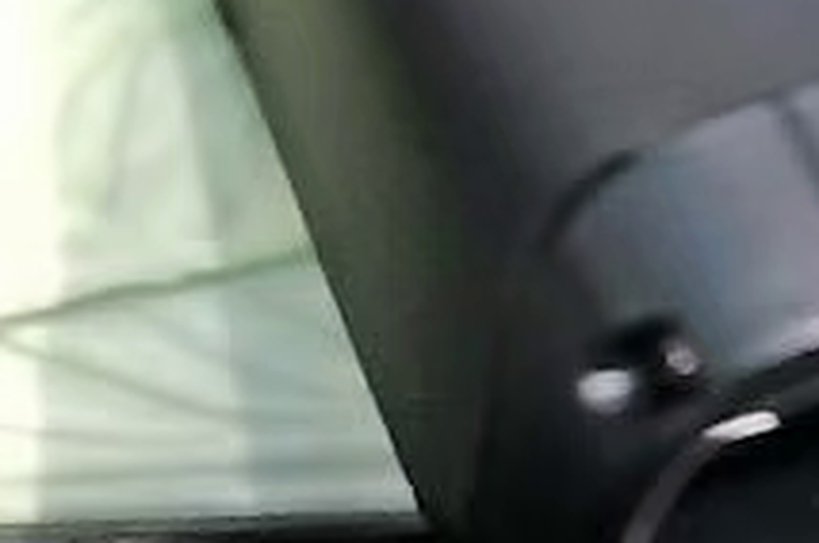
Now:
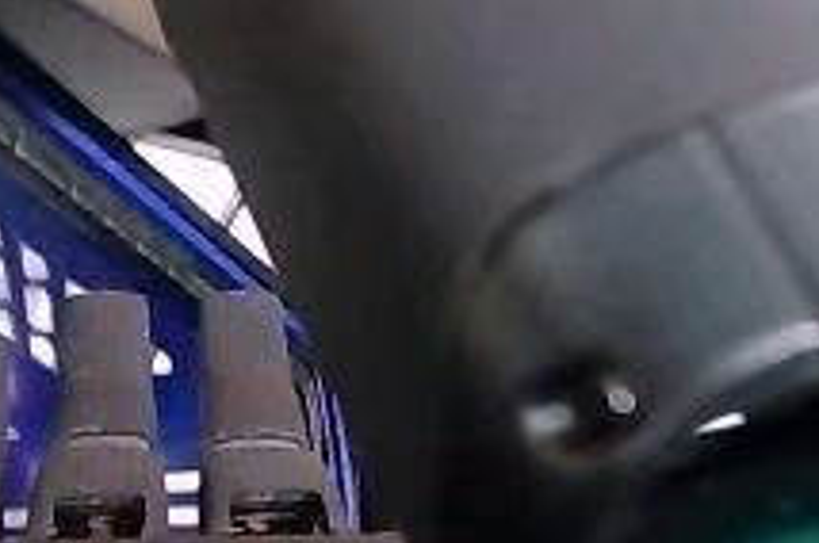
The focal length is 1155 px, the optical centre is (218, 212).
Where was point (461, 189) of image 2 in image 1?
on the gripper
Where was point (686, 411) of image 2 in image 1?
on the gripper
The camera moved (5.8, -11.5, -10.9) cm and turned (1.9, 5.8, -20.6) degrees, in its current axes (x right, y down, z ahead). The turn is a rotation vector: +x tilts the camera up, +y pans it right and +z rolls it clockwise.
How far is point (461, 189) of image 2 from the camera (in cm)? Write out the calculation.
Match in image 1: it moves with the camera, so can't triangulate
Depth ~ 5.5 cm
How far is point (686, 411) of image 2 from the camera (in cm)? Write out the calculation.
Match in image 1: it moves with the camera, so can't triangulate
Depth ~ 4.9 cm
